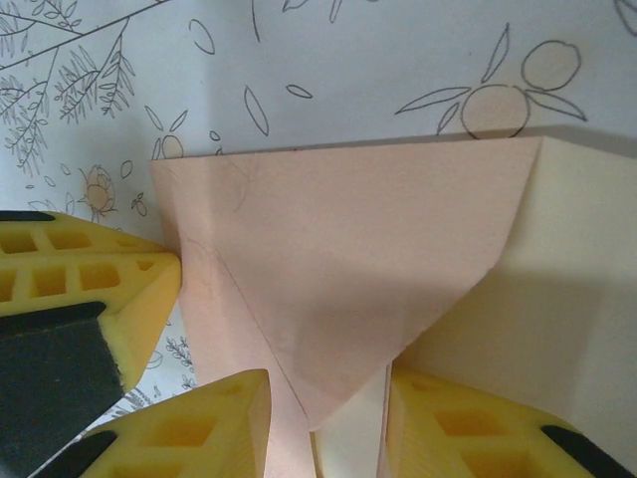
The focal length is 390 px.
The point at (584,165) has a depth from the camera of 66 mm.
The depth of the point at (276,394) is 118 mm.
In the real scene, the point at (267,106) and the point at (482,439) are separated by 82 mm, point to point.
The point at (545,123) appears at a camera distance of 67 mm.
